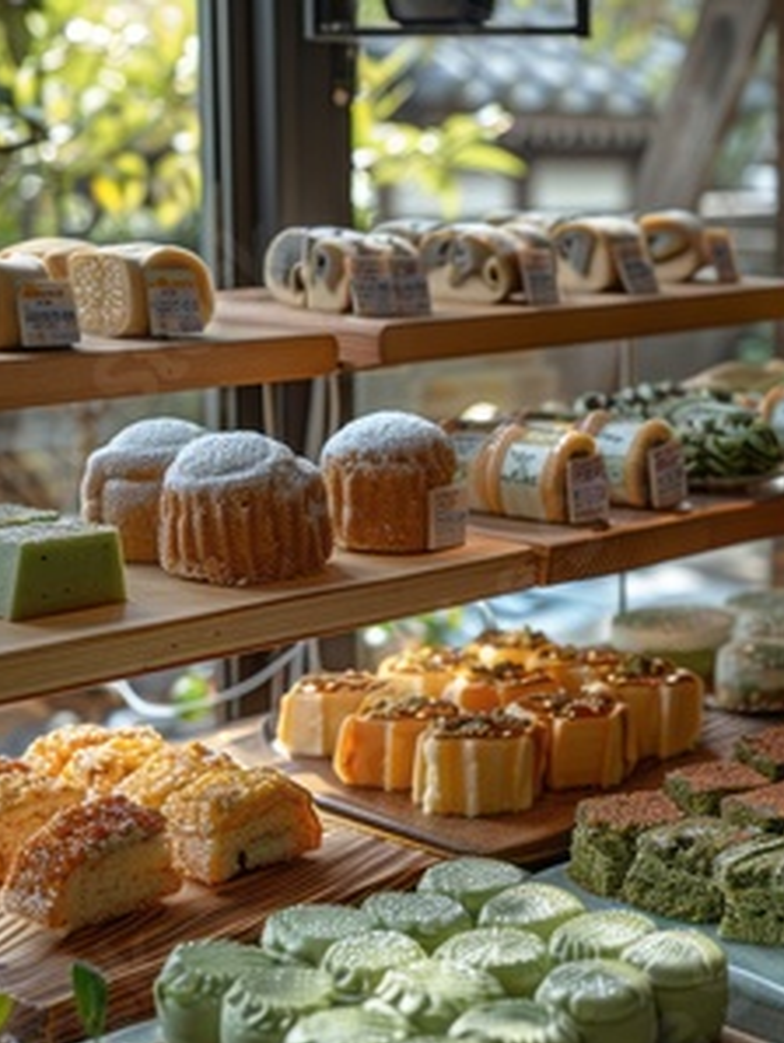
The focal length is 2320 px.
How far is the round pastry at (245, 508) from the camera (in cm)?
225.0
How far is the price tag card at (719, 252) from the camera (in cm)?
306.8
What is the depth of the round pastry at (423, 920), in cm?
207.0
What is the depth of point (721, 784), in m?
2.454
